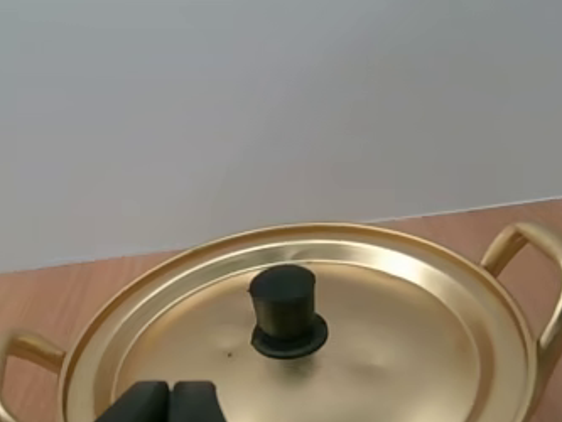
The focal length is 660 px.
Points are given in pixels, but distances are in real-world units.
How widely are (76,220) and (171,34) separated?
0.142 meters

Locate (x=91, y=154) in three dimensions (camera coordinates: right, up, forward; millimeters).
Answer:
(-120, 36, 412)

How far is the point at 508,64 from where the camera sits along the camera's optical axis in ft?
1.310

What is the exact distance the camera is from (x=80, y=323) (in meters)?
0.383

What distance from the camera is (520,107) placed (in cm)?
41.3

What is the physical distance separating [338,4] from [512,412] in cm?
25.9

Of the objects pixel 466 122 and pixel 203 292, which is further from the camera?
pixel 466 122

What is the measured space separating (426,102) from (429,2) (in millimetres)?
59

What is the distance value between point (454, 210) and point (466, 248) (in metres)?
0.049

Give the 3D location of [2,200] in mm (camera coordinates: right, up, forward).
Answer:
(-184, 7, 424)

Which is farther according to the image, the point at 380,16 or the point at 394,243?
the point at 380,16

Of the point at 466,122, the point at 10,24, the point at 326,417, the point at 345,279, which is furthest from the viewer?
the point at 466,122

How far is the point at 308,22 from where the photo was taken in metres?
0.379

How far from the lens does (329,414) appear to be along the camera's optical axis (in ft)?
0.618

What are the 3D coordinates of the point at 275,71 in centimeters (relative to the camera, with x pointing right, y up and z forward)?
(-0.3, 8.2, 39.3)

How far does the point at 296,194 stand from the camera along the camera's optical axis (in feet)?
1.428

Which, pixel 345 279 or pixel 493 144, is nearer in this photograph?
pixel 345 279

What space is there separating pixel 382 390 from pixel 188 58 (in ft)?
0.826

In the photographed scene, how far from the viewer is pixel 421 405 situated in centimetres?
19.0

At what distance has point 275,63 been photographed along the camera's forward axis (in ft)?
1.280

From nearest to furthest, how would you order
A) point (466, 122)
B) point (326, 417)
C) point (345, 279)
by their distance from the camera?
point (326, 417) < point (345, 279) < point (466, 122)

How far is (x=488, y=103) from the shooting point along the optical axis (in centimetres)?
41.1

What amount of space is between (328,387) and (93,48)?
0.864 feet
